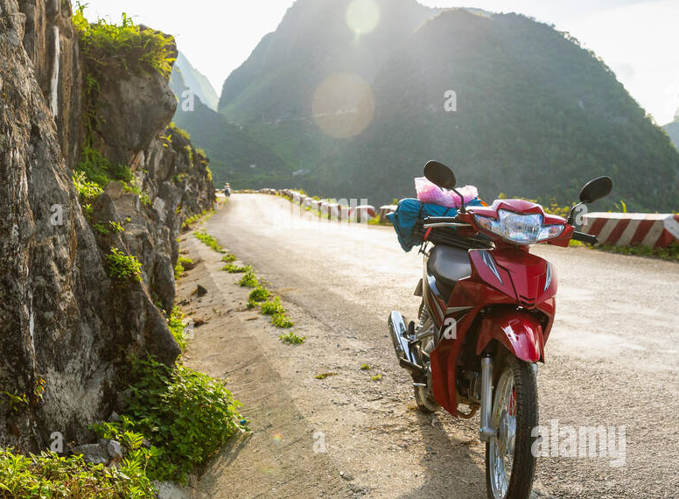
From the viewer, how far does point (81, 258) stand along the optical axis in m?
4.68

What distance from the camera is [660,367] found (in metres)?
5.53

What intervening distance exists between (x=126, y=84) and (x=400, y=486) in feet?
21.3

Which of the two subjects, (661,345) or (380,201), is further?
(380,201)

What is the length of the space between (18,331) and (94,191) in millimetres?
2310

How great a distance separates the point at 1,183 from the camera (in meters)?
3.45

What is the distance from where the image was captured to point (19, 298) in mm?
3531

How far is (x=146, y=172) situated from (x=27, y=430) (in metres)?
7.56

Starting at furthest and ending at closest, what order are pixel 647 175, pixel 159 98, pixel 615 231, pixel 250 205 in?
pixel 647 175 → pixel 250 205 → pixel 615 231 → pixel 159 98

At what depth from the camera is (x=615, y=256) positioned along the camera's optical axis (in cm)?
1254

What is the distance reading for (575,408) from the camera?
185 inches

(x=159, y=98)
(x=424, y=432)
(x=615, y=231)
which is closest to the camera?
(x=424, y=432)

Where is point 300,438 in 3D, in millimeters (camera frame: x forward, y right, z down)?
(4576, -312, 1486)

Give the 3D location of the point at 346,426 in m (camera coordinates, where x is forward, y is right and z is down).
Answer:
(4.68, 0.05, 1.43)

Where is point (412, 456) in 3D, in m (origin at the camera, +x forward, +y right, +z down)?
(4.13, 0.51, 1.46)

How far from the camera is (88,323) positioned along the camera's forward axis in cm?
458

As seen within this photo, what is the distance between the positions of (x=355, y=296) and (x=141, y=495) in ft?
19.8

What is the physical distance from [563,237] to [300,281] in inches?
294

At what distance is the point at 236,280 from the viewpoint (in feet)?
36.9

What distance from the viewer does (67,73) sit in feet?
21.5

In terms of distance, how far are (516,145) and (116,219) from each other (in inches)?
3070

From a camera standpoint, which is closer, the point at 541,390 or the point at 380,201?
the point at 541,390
